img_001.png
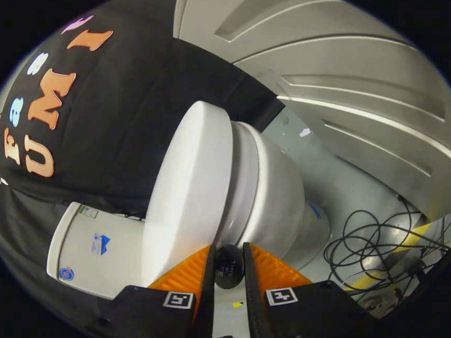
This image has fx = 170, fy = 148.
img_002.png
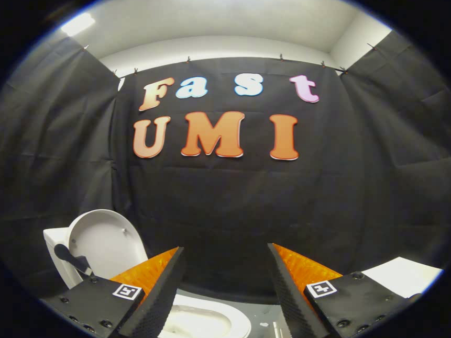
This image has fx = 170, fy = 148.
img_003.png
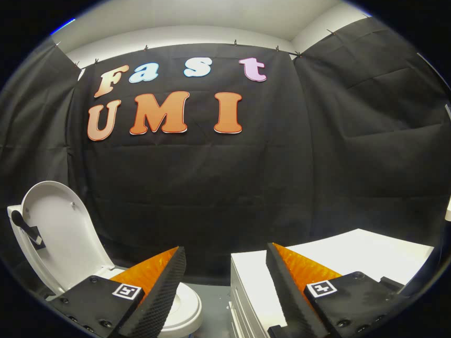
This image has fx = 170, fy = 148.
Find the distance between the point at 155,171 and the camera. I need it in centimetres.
111.6 cm
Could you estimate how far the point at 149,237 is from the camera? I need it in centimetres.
111.6 cm
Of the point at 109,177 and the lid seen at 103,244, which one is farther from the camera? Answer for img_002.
the point at 109,177
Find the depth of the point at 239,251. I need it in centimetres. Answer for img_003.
113.9 cm
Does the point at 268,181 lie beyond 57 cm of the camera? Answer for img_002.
yes
